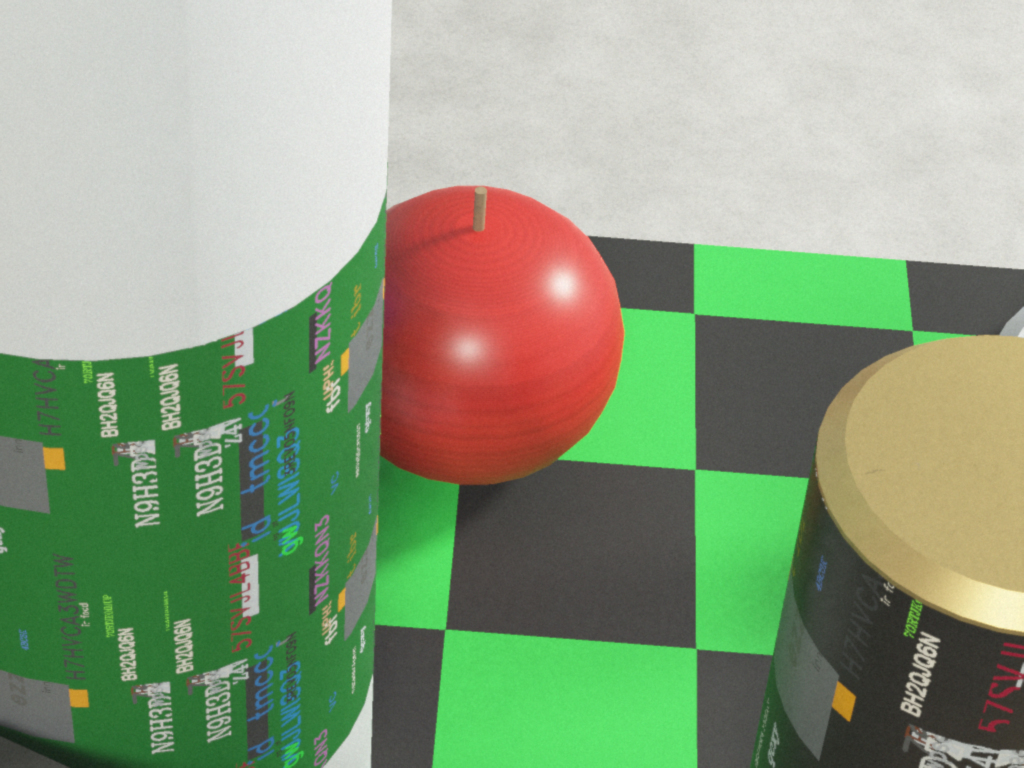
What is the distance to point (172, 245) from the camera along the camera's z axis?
0.329 metres

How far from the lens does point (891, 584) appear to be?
0.370 metres

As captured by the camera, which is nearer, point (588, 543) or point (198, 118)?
point (198, 118)

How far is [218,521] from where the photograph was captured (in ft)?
1.214

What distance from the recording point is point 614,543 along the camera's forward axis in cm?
53.2

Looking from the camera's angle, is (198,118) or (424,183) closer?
(198,118)

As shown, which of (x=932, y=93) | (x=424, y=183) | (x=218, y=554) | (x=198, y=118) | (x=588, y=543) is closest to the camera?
(x=198, y=118)

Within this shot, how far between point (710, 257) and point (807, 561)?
21.9cm

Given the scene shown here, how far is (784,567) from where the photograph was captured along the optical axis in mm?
530

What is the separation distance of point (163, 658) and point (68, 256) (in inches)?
3.36

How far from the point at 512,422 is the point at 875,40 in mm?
1454

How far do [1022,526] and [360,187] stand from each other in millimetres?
114

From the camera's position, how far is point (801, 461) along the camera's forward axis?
0.554m

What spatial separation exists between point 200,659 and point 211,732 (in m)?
0.019

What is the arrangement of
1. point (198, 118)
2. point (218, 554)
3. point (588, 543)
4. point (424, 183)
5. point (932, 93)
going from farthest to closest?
point (932, 93)
point (424, 183)
point (588, 543)
point (218, 554)
point (198, 118)

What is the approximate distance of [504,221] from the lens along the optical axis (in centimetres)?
51.4

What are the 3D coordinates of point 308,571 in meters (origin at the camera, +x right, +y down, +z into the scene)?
(-0.033, 0.030, 0.394)

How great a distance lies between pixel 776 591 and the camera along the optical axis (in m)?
0.524

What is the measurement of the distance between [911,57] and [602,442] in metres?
1.394

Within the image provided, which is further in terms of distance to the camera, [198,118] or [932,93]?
[932,93]

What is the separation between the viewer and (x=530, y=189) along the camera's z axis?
5.729 ft

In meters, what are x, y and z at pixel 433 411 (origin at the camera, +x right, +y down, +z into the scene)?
(-0.016, 0.006, 0.505)

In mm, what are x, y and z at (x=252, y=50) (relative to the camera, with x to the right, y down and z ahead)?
(-34, -43, 314)
